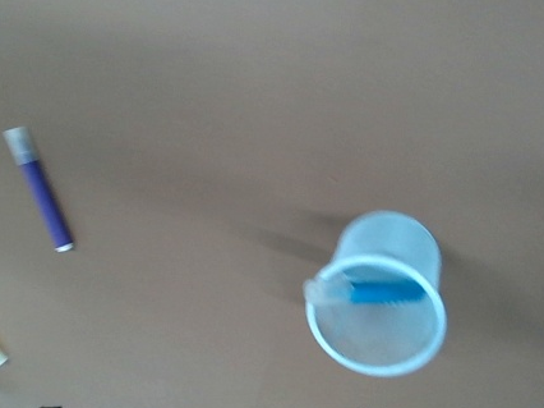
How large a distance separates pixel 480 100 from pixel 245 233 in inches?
8.47

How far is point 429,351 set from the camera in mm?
325

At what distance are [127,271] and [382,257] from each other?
293 millimetres

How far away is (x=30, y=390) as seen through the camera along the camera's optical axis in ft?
2.039

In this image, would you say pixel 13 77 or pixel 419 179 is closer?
pixel 419 179

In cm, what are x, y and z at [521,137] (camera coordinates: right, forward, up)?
(17.3, 35.6, 4.6)

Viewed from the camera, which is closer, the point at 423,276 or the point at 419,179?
the point at 423,276

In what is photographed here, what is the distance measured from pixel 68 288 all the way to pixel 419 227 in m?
0.382

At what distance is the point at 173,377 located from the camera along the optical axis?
53.2cm

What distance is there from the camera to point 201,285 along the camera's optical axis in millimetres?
481

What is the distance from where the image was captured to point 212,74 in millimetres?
411

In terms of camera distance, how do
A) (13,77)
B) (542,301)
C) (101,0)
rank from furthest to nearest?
(13,77) → (101,0) → (542,301)

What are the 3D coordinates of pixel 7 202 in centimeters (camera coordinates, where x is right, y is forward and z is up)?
(-29.1, 52.7, 0.2)

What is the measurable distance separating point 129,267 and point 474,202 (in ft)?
1.082

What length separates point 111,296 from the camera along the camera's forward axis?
0.522 metres

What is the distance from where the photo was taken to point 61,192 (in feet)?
1.634

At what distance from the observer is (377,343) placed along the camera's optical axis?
0.367m

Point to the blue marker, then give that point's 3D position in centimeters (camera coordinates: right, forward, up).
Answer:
(387, 289), at (8.5, 36.5, -6.4)
